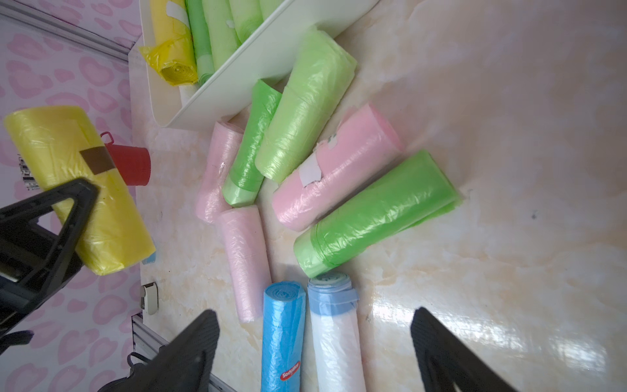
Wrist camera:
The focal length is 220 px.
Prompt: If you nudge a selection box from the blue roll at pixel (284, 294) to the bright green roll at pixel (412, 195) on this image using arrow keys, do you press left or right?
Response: right

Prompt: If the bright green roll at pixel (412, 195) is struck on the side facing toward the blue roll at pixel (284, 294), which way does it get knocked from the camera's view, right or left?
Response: right

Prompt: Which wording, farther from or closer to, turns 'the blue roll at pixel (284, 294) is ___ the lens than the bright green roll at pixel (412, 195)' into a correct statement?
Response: farther from

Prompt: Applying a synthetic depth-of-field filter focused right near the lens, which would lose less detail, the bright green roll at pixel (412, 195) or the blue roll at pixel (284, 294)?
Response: the bright green roll

